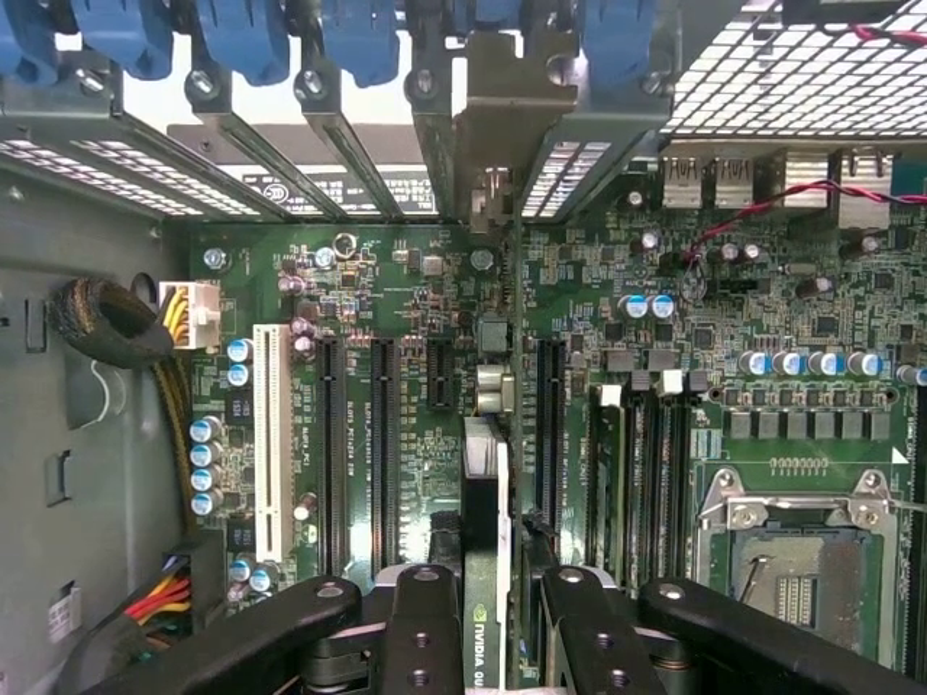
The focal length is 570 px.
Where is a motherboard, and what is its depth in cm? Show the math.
Pixel: (703, 416)
Endpoints: (200, 459), (916, 431)
Size in pixels = √((916 − 200)² + (459 − 431)²) = 717 px
Physical size ≈ 26.9 cm
Depth = focal length × physical size ÷ size in pixels = 570 × 26.9 ÷ 717 = 21.4 cm
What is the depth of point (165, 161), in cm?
13.5
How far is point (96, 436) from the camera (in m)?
0.173
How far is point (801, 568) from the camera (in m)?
0.215
